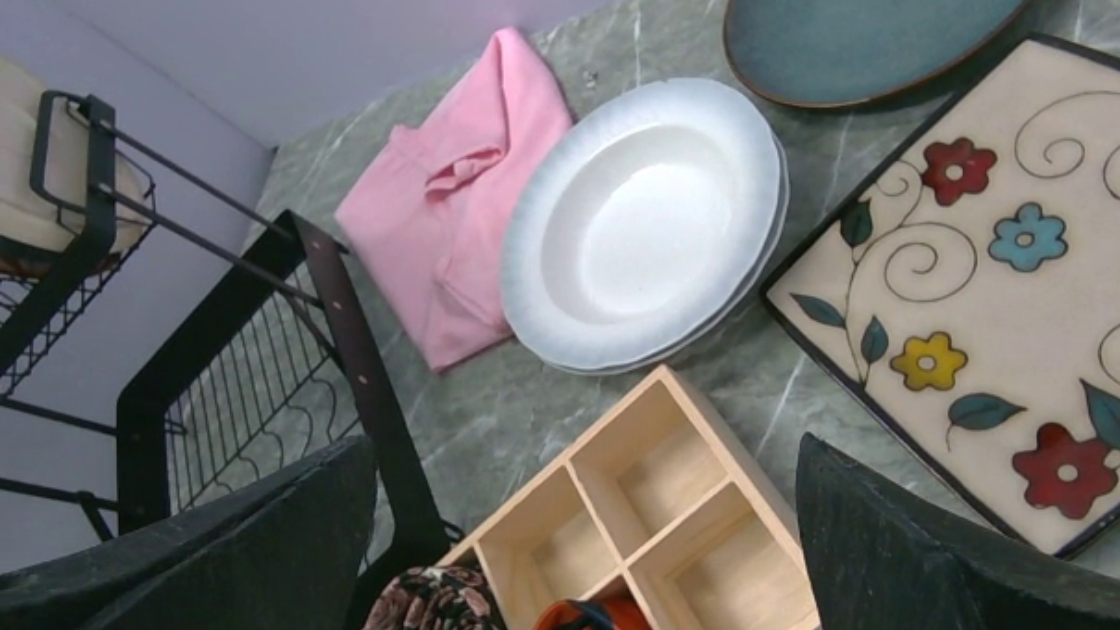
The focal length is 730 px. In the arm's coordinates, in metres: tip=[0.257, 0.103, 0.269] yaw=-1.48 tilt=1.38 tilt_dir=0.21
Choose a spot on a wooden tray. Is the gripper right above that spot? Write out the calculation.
Wooden tray: at (656, 508)
Going straight down, the gripper lands at: (897, 610)
Error right in the picture ≈ -0.127 m
Error up in the picture ≈ 0.069 m
Picture right, in the arm's axes = (cos(yaw), sin(yaw)) = (cos(-1.48), sin(-1.48)) = (0.091, -0.996)
Picture up, in the arm's axes = (-sin(yaw), cos(yaw)) = (0.996, 0.091)
Move = error right × picture right + error up × picture up = -0.127 × (0.091, -0.996) + 0.069 × (0.996, 0.091) = (0.057, 0.133) m
Target = tip + move = (0.257, 0.103) + (0.057, 0.133) = (0.314, 0.236) m
Length of the move = √(0.057² + 0.133²) = 0.145 m
Lined up (within 0.02 m)? 0.145 ≥ 0.02, so no
